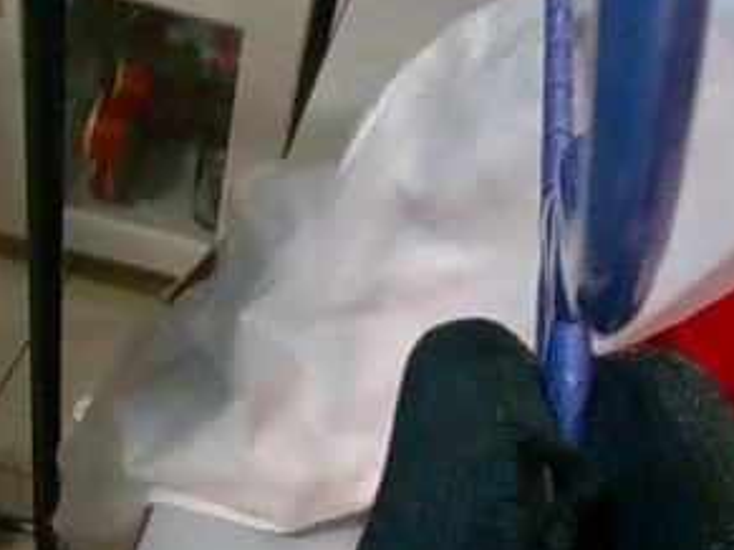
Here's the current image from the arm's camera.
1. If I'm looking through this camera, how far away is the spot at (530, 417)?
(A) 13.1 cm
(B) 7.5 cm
B
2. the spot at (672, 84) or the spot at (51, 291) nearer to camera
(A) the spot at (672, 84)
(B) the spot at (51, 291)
A
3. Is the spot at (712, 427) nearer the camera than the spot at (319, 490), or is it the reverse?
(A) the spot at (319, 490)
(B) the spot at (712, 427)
B
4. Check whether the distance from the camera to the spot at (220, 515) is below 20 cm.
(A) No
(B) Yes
A
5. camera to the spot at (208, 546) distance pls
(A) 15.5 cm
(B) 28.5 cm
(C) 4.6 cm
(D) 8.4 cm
B
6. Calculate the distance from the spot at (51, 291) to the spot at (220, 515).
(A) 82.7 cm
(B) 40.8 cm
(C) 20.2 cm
B
